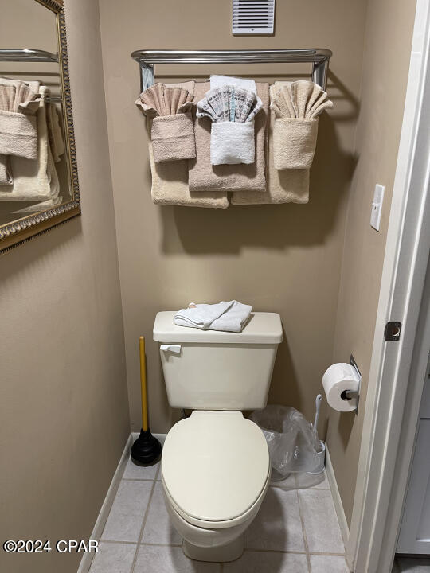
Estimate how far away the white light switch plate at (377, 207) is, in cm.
138.4
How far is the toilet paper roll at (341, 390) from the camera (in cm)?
157.4
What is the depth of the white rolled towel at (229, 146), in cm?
150.6
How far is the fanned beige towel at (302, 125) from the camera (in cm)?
149.2
